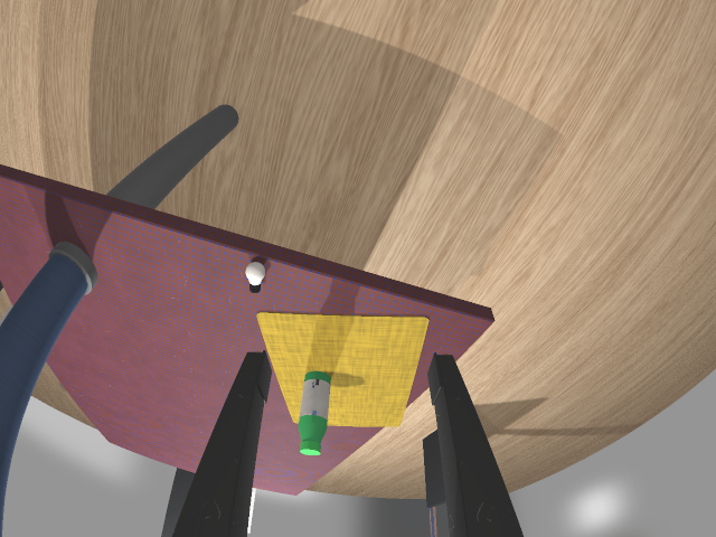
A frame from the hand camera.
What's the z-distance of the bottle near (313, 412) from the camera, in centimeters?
I'd estimate 46.4 centimeters.
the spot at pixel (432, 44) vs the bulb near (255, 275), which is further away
Looks like the spot at pixel (432, 44).
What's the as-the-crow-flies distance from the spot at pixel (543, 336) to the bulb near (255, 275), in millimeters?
1681 millimeters or so.
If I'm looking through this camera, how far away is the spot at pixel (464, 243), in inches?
47.8 inches, roughly.
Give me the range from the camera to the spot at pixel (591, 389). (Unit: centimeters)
Maybe 205.8 centimeters.
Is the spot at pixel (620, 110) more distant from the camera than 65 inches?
nope
